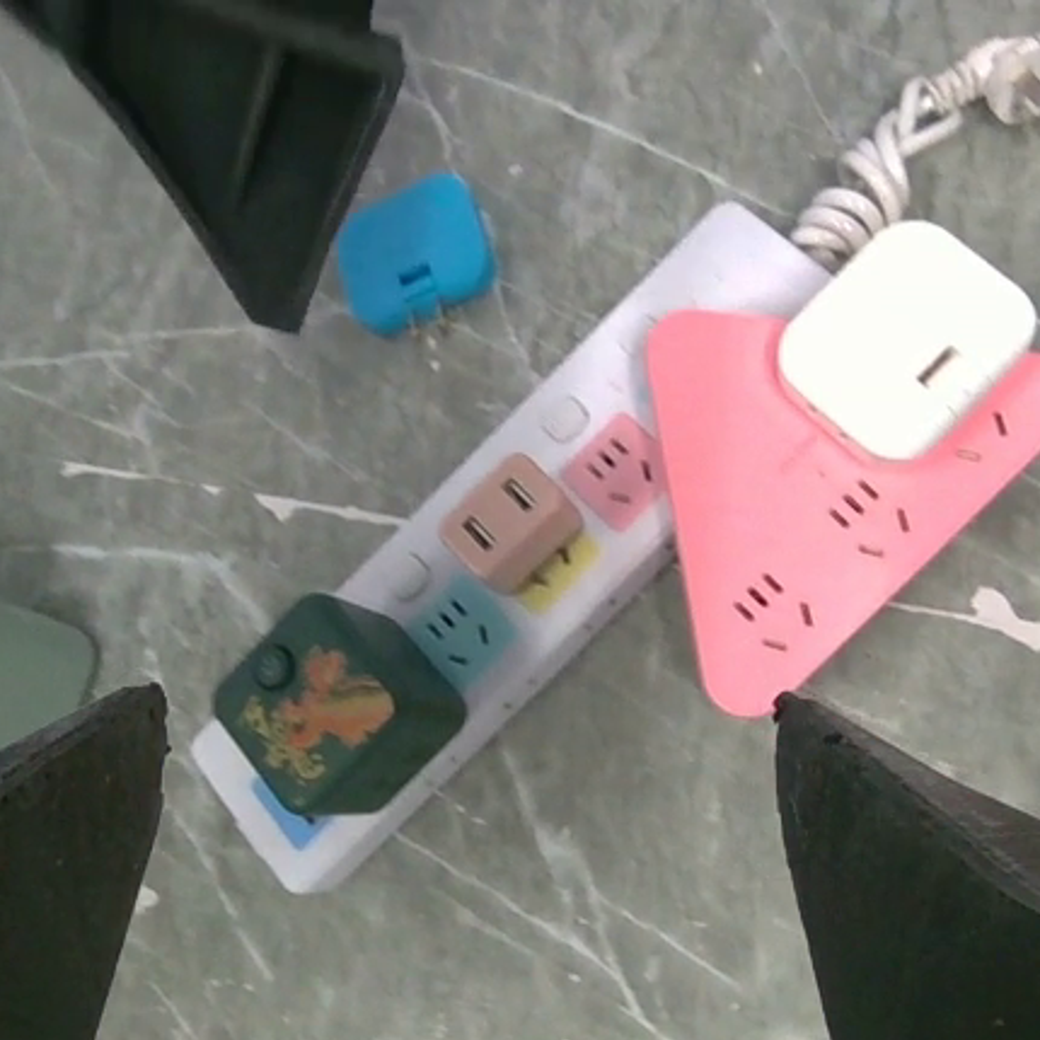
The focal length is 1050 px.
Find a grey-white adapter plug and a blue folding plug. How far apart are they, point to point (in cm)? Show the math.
Grey-white adapter plug: at (900, 344), depth ~ 31.1 cm
Blue folding plug: at (417, 260), depth ~ 44.4 cm
Gap across the image ~ 17.0 cm
Depth gap = 44.4 - 31.1 = 13.3 cm
Distance = sqrt(gap across the image**2 + depth gap**2) = sqrt(17.0**2 + 13.3**2) = 21.6 cm
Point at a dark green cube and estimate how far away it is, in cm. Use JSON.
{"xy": [337, 707], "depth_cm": 33.4}
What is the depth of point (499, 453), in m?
0.397
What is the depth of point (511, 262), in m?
0.448
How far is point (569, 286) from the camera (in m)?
0.436
